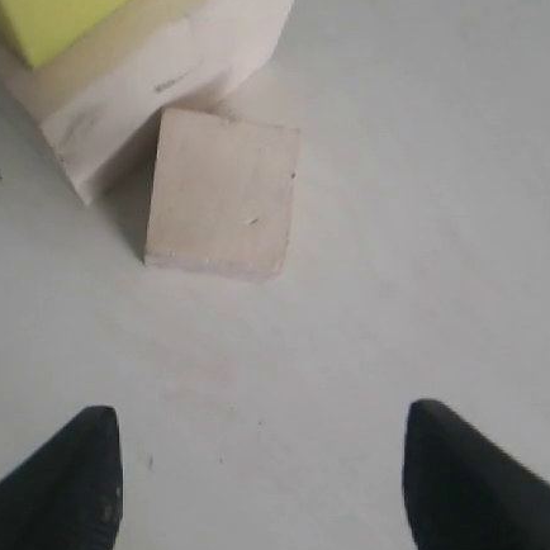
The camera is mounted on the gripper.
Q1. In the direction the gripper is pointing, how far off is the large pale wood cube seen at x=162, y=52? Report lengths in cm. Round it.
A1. About 5 cm, forward only.

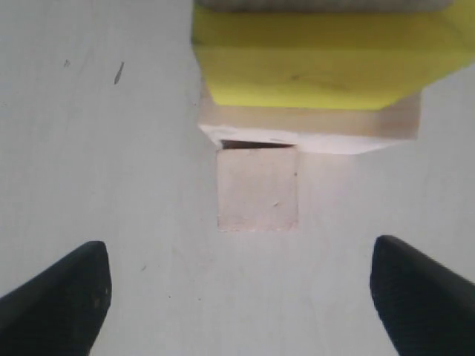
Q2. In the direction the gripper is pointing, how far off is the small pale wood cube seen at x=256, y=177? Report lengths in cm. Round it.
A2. About 6 cm, forward only.

